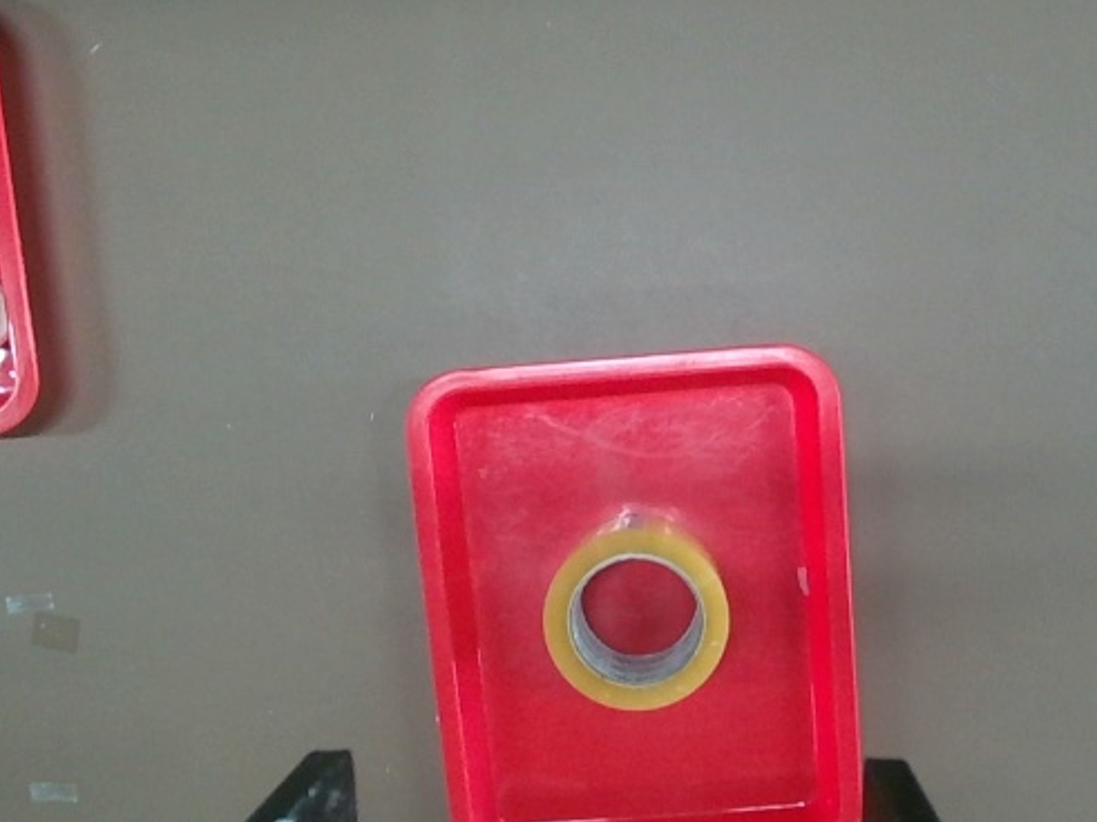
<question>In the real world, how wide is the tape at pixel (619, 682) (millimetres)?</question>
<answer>Approx. 112 mm.</answer>
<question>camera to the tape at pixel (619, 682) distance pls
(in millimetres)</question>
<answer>Approx. 524 mm.</answer>
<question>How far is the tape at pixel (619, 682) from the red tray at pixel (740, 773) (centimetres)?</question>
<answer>Approx. 12.4 cm.</answer>
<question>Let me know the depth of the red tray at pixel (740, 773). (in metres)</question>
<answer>Approx. 0.583 m.</answer>
